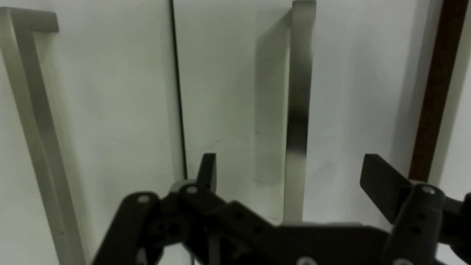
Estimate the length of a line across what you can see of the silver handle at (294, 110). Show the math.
Real span ≈ 1.2 cm
Edge pixels: (287, 110), (308, 111)
Span in pixels = sqrt((308 - 287)^2 + (111 - 110)^2) = 21 px
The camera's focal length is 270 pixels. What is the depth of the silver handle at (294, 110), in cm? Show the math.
Distance from the camera = focal length * real span / span in pixels = 270 * 1.2 / 21 = 15.4 cm
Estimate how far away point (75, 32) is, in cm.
18.1
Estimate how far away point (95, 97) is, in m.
0.196
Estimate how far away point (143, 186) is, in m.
0.217
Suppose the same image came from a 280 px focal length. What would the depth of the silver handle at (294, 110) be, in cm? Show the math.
Distance from the camera = focal length * real span / span in pixels = 280 * 1.2 / 21 = 16.0 cm
